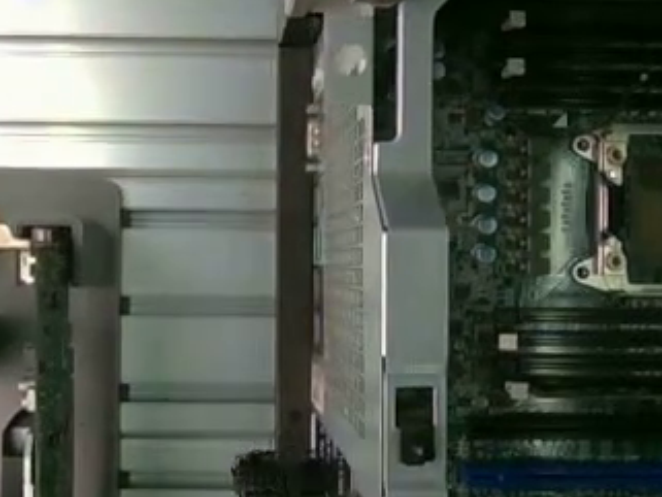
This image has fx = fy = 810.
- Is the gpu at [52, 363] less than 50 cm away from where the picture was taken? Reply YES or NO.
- YES.
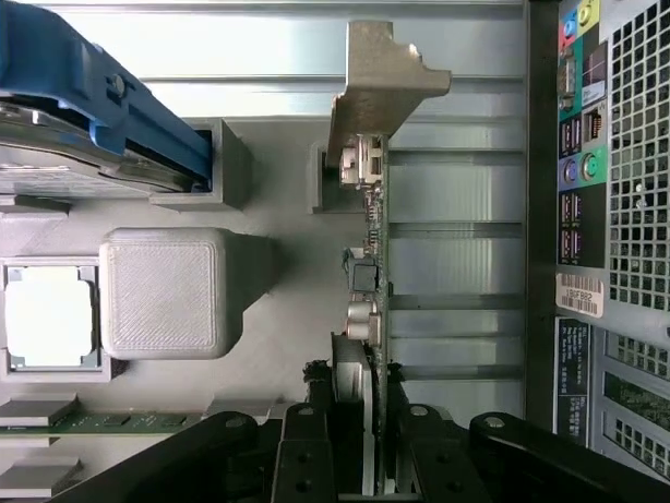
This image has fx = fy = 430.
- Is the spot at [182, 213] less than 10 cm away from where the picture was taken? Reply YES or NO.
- NO.
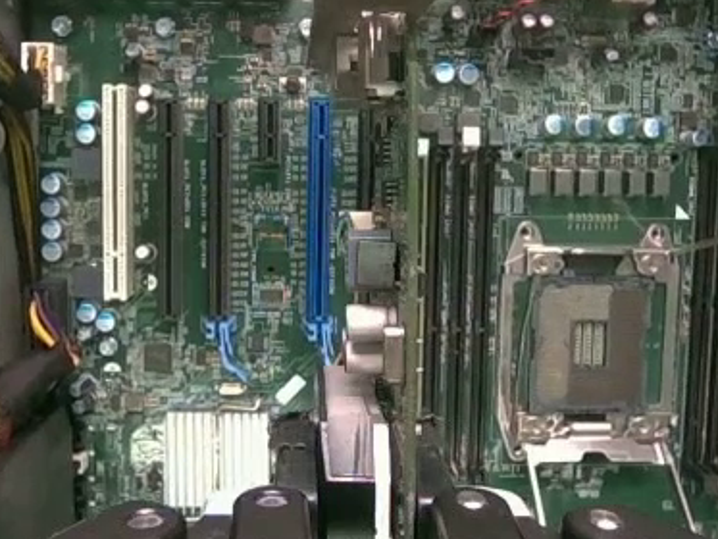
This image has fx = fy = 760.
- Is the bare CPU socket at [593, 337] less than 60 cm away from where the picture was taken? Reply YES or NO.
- YES.
